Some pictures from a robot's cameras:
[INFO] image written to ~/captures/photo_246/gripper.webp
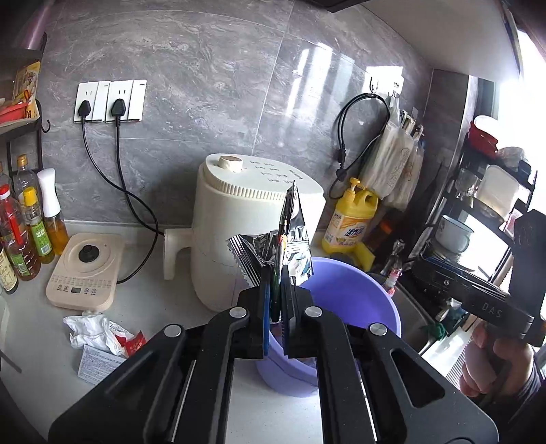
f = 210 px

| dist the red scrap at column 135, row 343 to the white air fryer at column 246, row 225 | 26.5 centimetres. |
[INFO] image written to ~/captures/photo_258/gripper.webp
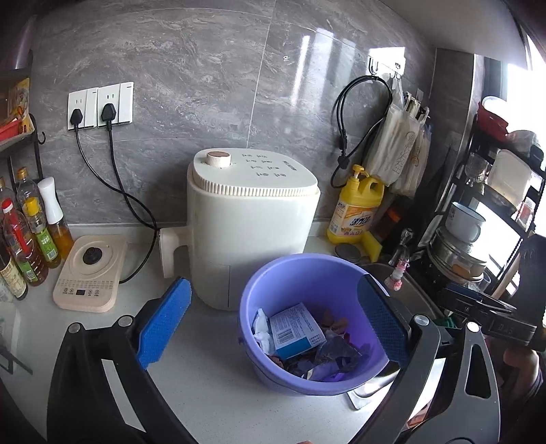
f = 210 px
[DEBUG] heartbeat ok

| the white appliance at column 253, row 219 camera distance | 26.8 centimetres. |
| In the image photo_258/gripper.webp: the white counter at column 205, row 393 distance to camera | 22.7 centimetres. |
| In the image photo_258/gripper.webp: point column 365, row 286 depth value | 9.8 centimetres. |
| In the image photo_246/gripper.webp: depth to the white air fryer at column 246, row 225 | 27.5 centimetres. |
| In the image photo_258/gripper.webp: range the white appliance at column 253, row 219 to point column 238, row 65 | 32.6 centimetres. |
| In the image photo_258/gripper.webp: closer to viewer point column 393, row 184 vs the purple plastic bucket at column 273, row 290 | The purple plastic bucket at column 273, row 290. |
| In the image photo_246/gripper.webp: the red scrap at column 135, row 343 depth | 23.5 centimetres. |
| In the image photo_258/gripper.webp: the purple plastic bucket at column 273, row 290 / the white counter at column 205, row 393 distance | 20.5 centimetres. |
